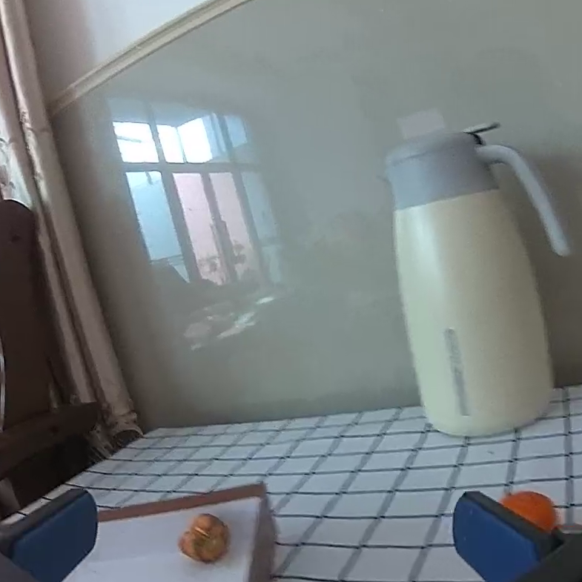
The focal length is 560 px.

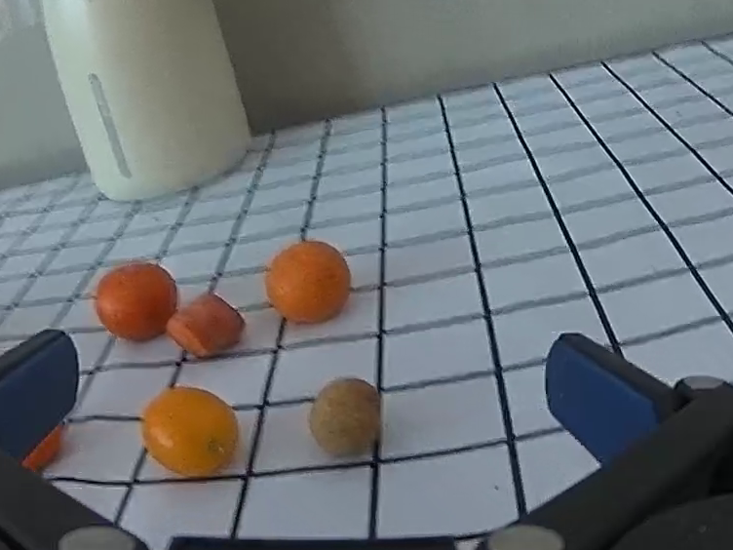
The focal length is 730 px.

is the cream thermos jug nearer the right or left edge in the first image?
right
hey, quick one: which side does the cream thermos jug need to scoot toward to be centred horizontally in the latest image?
right
